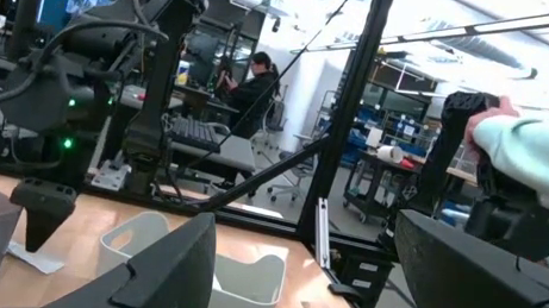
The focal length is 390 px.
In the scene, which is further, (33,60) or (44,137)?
(44,137)

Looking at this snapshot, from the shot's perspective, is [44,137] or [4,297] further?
[44,137]

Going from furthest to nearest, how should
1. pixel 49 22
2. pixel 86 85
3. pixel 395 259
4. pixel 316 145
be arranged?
pixel 49 22 → pixel 395 259 → pixel 316 145 → pixel 86 85

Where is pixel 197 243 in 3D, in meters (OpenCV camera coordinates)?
(-0.018, 0.020, 0.087)

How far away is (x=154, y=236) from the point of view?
47.9 cm

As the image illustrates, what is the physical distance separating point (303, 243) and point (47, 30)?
0.889 meters

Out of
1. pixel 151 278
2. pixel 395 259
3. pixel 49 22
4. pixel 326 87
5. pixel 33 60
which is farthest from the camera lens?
pixel 326 87

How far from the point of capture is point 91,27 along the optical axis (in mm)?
406

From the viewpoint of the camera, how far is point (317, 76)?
4795mm

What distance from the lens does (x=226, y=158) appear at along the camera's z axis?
3.881ft

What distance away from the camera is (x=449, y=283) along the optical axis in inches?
3.15

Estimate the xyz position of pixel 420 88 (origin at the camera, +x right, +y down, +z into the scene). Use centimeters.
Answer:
(192.7, -86.2, 511.3)

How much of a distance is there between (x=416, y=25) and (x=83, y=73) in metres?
4.958

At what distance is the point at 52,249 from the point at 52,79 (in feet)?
0.817

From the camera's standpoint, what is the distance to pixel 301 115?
4863mm

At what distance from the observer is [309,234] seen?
826 mm

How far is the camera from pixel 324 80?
15.701ft

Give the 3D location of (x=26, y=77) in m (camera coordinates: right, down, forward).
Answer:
(-0.231, -0.071, 0.352)

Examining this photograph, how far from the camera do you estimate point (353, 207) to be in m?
4.773

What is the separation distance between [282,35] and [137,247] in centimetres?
488.9

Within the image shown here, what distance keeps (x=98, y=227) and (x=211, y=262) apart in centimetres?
56.1

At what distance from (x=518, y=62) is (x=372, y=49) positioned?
5178 millimetres

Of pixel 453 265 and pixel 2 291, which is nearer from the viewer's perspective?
pixel 453 265
